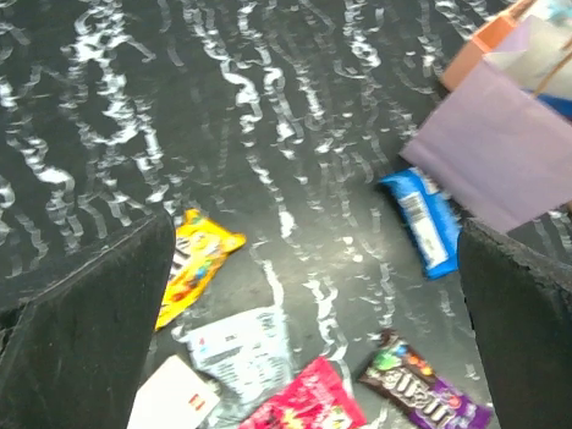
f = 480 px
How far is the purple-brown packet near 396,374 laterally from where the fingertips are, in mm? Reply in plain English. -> Best guess: 75mm to the right.
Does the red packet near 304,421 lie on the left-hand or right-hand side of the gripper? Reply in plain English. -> Confirmed: left.
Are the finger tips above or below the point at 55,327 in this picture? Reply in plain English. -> In the picture, the finger tips are above the point at 55,327.
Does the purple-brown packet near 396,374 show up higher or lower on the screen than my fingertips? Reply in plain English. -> The purple-brown packet near 396,374 is lower in the shot.
